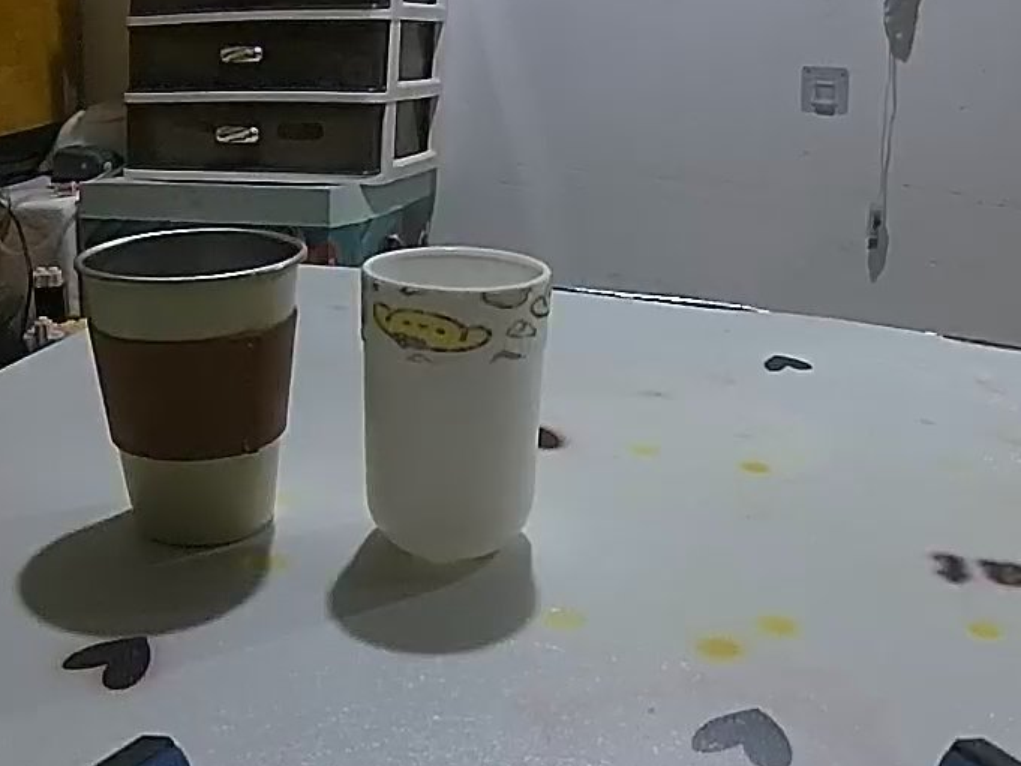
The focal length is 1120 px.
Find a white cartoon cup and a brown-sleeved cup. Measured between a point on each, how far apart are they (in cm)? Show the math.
White cartoon cup: pixel (455, 421), depth: about 35.1 cm
Brown-sleeved cup: pixel (192, 384), depth: about 34.7 cm
Offset across the image: about 8.7 cm
Depth offset = 35.1 - 34.7 = 0.4 cm
Distance = sqrt(offset across the image^2 + depth offset^2) = sqrt(8.7^2 + 0.4^2) = 8.7 cm
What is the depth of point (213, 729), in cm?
28.4
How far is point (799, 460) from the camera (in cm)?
48.2
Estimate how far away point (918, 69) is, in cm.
114.5
